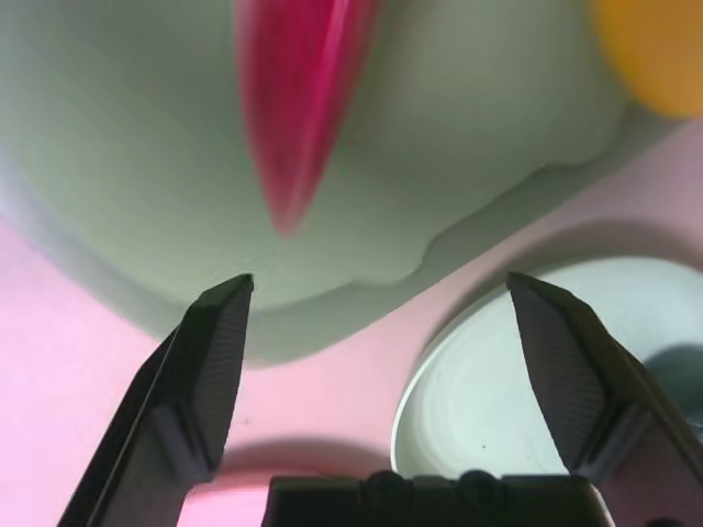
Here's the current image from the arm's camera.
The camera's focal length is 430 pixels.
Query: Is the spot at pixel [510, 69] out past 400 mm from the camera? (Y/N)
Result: N
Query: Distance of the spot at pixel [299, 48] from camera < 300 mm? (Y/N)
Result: Y
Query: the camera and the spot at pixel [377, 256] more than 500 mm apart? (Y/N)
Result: N
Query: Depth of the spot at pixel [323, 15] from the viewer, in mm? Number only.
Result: 153
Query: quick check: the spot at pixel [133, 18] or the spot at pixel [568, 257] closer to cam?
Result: spot at pixel [133, 18]
